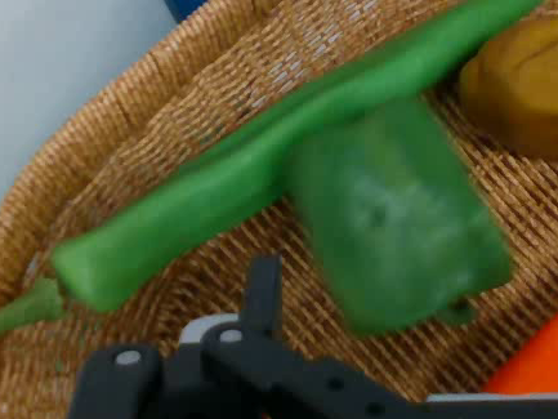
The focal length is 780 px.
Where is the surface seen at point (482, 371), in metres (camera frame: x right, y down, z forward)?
(0.082, 0.065, 0.311)

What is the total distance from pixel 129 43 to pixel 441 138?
33.5 centimetres

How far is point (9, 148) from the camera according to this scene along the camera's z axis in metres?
0.495

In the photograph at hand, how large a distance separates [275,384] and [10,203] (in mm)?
202

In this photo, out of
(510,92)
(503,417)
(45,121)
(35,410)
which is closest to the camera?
(503,417)

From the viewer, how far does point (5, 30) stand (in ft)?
1.505

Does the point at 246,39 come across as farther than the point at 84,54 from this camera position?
No

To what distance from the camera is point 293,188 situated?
0.309 metres

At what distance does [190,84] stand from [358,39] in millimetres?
84

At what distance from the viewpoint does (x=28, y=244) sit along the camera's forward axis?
303mm

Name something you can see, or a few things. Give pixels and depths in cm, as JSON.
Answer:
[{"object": "chunky green pepper", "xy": [396, 219], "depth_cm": 27.3}, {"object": "long green chili", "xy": [280, 151], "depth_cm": 31.1}, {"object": "wicker basket", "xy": [106, 136], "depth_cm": 30.6}]

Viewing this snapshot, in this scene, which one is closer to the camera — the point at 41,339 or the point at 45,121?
the point at 41,339

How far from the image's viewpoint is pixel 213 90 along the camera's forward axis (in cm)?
32.6

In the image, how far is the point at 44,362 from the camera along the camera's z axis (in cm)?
32.2

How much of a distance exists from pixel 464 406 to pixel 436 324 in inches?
8.19

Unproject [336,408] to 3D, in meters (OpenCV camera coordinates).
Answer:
(0.008, 0.028, 0.109)

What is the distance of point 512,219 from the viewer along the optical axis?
12.93 inches

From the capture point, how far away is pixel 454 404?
11.8 centimetres
